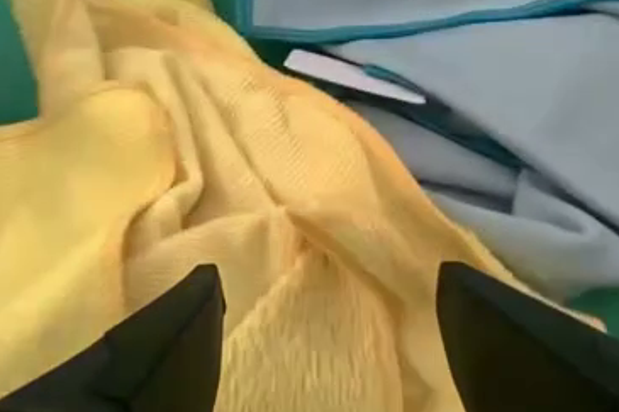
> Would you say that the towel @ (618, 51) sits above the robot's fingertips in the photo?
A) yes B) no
A)
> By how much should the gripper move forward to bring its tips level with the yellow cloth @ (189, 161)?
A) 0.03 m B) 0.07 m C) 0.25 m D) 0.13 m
B)
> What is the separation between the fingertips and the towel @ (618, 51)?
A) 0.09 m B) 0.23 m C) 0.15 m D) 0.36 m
C)
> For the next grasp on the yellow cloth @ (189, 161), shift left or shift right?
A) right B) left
B)
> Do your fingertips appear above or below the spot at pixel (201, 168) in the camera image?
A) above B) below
B)
